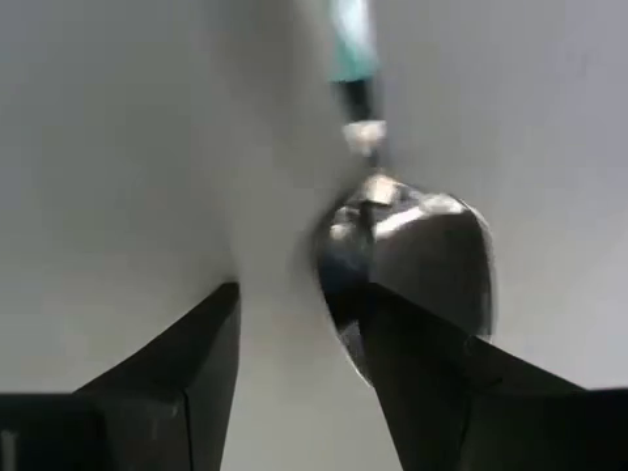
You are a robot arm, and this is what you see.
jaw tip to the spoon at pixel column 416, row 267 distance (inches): 1.1
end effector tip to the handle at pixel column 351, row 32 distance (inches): 2.5
